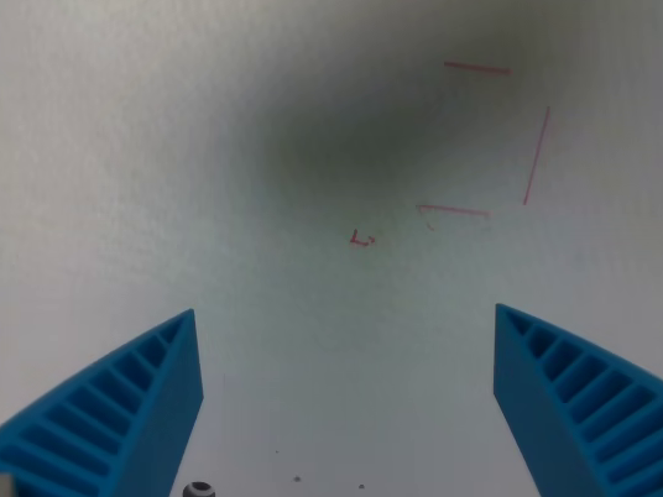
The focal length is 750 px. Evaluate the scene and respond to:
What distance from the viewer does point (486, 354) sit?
0.317 meters

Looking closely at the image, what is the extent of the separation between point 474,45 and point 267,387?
6.39 inches

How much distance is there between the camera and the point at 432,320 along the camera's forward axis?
0.311m

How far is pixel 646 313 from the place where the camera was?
31.0 centimetres

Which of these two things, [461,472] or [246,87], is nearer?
[246,87]

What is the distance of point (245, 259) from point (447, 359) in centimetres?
9.6

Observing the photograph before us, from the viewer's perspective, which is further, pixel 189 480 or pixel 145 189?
pixel 189 480

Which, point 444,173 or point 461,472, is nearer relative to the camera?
point 444,173

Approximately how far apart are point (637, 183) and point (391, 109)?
99mm

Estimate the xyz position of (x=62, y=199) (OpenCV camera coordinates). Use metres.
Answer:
(-0.103, -0.019, 0.290)

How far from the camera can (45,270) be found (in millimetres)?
301

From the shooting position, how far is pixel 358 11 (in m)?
0.265

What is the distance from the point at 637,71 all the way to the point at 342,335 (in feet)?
0.494

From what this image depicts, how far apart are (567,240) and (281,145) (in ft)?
0.388

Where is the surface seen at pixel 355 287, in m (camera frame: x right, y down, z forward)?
(0.010, 0.016, 0.305)

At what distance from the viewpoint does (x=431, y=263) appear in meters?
0.302

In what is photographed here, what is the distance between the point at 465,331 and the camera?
1.027ft

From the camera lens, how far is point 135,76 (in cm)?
27.3

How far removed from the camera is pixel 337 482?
34.2 centimetres

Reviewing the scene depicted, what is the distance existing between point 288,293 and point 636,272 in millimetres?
140

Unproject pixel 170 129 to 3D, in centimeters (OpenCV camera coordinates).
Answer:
(-5.9, -4.4, 28.0)
